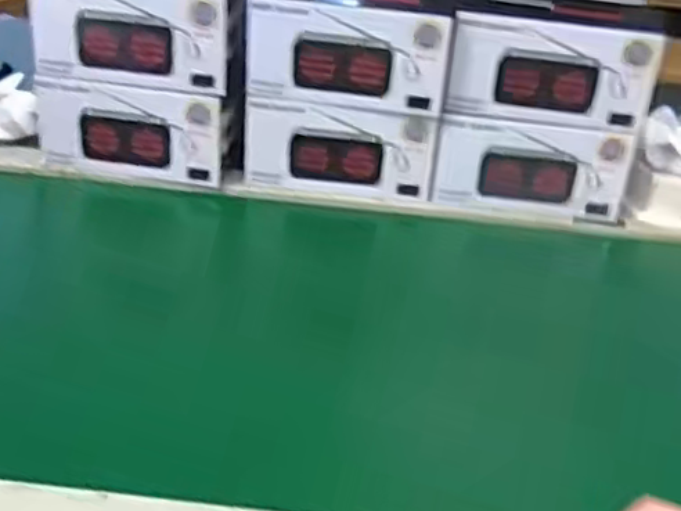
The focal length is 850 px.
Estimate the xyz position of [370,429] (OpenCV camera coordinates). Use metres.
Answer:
(0.038, 0.218, 1.092)

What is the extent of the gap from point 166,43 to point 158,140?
0.101m

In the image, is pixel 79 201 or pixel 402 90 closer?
pixel 402 90

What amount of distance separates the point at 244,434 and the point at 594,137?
64.6 cm

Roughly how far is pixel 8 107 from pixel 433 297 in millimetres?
523

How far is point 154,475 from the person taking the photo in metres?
1.147

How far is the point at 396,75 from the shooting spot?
78.9 centimetres

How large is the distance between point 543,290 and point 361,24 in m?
0.362

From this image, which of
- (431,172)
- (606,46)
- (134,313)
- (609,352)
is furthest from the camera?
(134,313)

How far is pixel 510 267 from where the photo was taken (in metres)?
0.926

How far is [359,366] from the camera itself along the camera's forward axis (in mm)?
1042

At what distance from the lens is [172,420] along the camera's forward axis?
115.0cm

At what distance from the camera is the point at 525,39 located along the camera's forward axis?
77.3 cm

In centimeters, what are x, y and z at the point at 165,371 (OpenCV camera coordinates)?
(-23.1, 15.1, 114.1)

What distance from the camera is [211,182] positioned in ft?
2.855

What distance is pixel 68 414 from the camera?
1081 millimetres

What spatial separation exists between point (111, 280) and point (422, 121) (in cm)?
46.7

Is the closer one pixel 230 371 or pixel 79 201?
pixel 79 201

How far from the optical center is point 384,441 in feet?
3.606

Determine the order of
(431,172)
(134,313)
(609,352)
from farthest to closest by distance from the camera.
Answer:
(134,313)
(609,352)
(431,172)

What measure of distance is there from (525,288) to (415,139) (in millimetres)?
227

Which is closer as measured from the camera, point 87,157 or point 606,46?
point 606,46

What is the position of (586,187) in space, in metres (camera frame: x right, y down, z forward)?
(0.247, -0.069, 0.842)
